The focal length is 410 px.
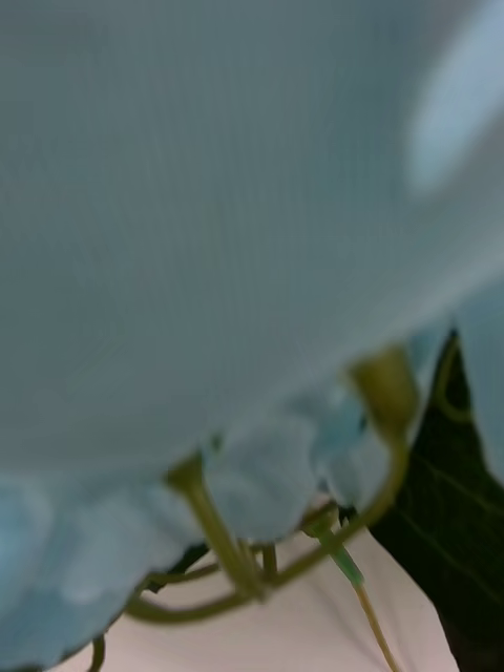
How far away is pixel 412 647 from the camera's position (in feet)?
0.524

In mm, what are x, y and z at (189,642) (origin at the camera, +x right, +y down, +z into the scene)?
(-23, 115, 153)

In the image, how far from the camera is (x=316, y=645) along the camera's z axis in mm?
157

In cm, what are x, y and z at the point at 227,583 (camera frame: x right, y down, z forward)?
(-0.8, 8.5, 14.0)

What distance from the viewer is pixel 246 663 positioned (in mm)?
160

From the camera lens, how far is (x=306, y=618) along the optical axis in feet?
0.492

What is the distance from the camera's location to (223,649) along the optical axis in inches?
6.14

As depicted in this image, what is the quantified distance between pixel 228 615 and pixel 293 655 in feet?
0.120

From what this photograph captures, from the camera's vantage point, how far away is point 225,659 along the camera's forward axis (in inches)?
6.25

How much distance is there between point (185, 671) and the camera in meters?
0.161

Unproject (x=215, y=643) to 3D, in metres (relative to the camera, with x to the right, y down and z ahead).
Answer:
(-0.013, 0.116, 0.154)

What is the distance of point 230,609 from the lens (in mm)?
146

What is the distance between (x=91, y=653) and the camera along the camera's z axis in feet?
0.504
